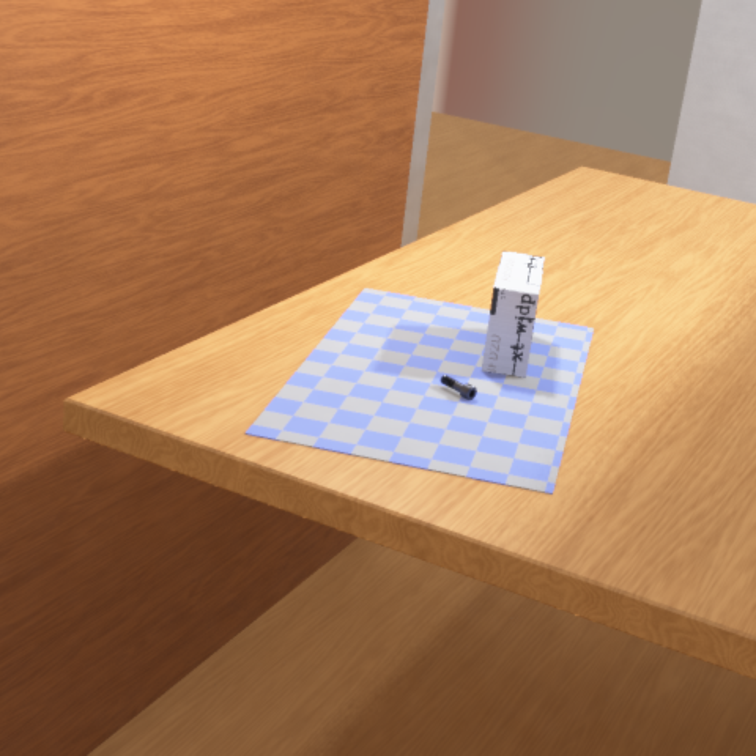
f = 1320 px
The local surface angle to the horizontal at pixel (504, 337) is 90 degrees.
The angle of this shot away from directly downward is 68 degrees.
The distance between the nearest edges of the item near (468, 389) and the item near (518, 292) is 2 inches.
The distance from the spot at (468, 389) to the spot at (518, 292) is 4 inches.
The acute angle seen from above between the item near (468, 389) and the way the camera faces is 43 degrees.
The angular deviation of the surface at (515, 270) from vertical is 90 degrees.
